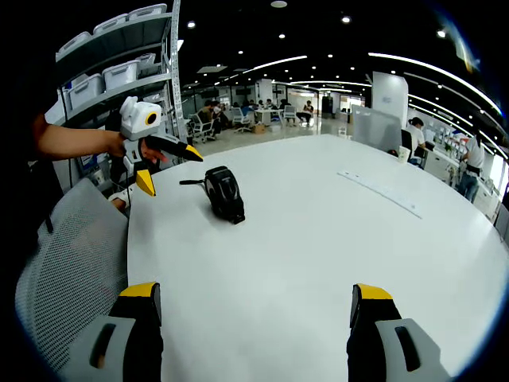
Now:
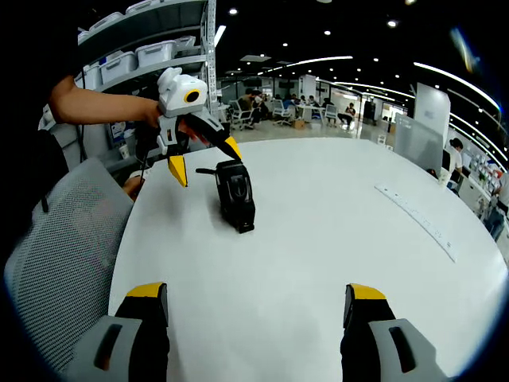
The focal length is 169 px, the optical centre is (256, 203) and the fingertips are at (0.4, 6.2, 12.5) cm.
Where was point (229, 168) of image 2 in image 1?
[218, 173]
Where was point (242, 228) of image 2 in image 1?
[236, 220]
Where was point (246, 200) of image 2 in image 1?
[235, 197]
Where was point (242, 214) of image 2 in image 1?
[234, 210]
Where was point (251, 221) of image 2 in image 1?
[242, 213]
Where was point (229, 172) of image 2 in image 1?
[219, 176]
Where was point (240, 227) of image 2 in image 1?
[234, 219]
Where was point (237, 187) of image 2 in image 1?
[228, 187]
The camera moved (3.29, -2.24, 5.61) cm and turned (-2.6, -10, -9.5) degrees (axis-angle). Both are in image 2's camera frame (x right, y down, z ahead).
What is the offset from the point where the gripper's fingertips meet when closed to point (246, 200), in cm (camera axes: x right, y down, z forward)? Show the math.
Same point in image 1: (235, 197)
Lens distortion: small
With the camera's turn undone = (235, 197) rotated by (2.6, 10, 9.5) degrees = (266, 188)
Parallax in x = 266 − 246 = 20 px
Pixels from centre = 266 − 256 = 10 px
Depth = (focal length × move right − pixels from centre × move ahead) ÷ parallax = (169 × 3.29 − 10 × 5.61) ÷ 20 = (556.01 − 56.1) ÷ 20 = 499.91 ÷ 20 = 25.0 cm
Right of the camera = (x − centre x) × depth ÷ focal length = (246 − 256) × 25.0 ÷ 169 = -1.5 cm
Down from the camera = (y − centre y) × depth ÷ focal length = (200 − 203) × 25.0 ÷ 169 = -0.4 cm
From the fingertips = (right, down, depth) − fingertips = (-1.5, -0.4, 25.0) − (0.4, 6.2, 12.5) = (-1.9, -6.6, 12.5) cm
If I closed now, would that point be between the fingertips? no
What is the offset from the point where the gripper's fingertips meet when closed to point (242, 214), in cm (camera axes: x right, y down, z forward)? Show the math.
Same point in image 1: (234, 210)
Lens distortion: small
With the camera's turn undone = (234, 210) rotated by (2.6, 10, 9.5) degrees = (263, 201)
Parallax in x = 263 − 242 = 21 px
Pixels from centre = 263 − 256 = 7 px
Depth = (focal length × move right − pixels from centre × move ahead) ÷ parallax = (169 × 3.29 − 7 × 5.61) ÷ 21 = (556.01 − 39.27) ÷ 21 = 516.74 ÷ 21 = 24.6 cm
Right of the camera = (x − centre x) × depth ÷ focal length = (242 − 256) × 24.6 ÷ 169 = -2.0 cm
Down from the camera = (y − centre y) × depth ÷ focal length = (214 − 203) × 24.6 ÷ 169 = 1.6 cm
From the fingertips = (right, down, depth) − fingertips = (-2.0, 1.6, 24.6) − (0.4, 6.2, 12.5) = (-2.4, -4.6, 12.1) cm
If I closed now, would that point be between the fingertips? no
